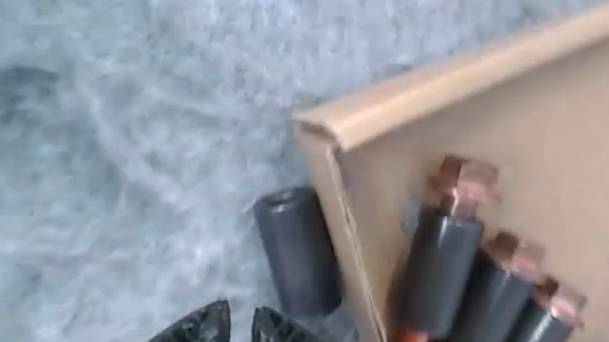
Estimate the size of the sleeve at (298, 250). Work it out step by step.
Real size ≈ 3.5 cm
Endpoints: (281, 190), (318, 316)
Size in pixels = sqrt((318 - 281)^2 + (316 - 190)^2) = 131 px
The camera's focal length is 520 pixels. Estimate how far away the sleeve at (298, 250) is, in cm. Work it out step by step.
Depth = focal length * real size / size in pixels = 520 * 3.5 / 131 = 13.9 cm
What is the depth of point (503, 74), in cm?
10.9
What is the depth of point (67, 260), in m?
0.136
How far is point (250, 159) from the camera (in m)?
0.140
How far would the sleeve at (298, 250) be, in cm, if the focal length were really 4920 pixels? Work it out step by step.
Depth = focal length * real size / size in pixels = 4920 * 3.5 / 131 = 131.5 cm
